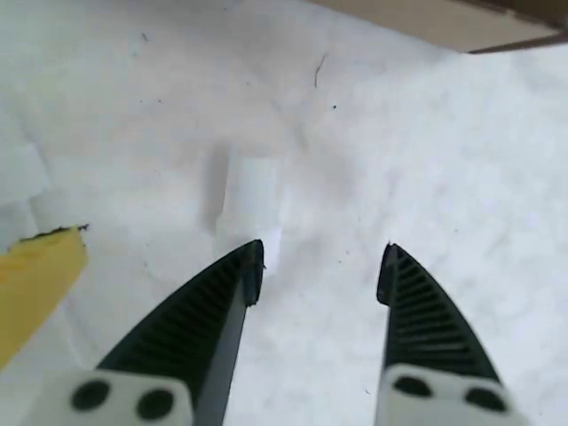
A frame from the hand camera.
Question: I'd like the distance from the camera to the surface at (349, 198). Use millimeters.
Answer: I'd estimate 144 millimeters.

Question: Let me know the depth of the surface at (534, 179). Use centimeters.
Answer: The depth is 14.1 centimeters.

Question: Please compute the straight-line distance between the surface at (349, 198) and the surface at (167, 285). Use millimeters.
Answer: It comes to 77 millimeters.

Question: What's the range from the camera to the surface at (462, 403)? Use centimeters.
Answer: The camera is 7.3 centimeters from the surface at (462, 403).

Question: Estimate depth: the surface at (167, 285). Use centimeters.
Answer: It's about 15.5 centimeters away.

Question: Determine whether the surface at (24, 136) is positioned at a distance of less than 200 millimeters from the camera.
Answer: yes

